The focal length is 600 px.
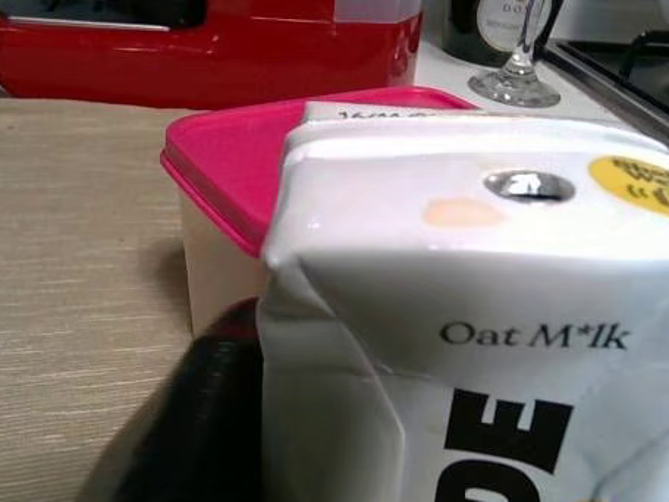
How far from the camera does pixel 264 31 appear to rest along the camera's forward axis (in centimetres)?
31.6

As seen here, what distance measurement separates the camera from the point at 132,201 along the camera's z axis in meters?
0.24

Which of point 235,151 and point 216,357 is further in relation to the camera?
point 235,151

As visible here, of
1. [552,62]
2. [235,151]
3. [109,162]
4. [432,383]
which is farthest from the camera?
[552,62]

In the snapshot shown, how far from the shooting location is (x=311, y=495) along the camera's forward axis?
0.211ft

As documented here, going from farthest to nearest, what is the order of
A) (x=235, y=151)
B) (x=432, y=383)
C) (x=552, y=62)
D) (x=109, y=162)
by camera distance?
(x=552, y=62) → (x=109, y=162) → (x=235, y=151) → (x=432, y=383)

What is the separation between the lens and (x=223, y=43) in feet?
1.04

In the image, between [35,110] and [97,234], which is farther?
[35,110]

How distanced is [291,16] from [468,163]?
0.909 ft

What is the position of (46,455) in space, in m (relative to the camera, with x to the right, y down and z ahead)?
(-0.067, 0.048, 0.143)

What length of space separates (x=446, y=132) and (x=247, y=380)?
0.04 meters

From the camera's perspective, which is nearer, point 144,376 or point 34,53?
point 144,376

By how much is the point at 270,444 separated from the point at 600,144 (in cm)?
5.0

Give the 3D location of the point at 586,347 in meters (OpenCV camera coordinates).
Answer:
(0.023, 0.009, 0.052)

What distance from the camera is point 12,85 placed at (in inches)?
12.12

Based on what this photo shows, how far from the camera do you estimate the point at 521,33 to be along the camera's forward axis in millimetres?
410

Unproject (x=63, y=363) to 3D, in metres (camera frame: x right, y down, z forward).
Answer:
(-0.073, 0.030, 0.166)

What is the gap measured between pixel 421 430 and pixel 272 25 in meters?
0.29

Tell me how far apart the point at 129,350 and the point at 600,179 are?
0.475ft

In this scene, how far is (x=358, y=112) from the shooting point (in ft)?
0.26

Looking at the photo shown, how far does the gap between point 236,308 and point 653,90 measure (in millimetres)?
430

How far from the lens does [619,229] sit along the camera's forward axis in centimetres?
5.3

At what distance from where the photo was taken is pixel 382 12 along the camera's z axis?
0.33 metres
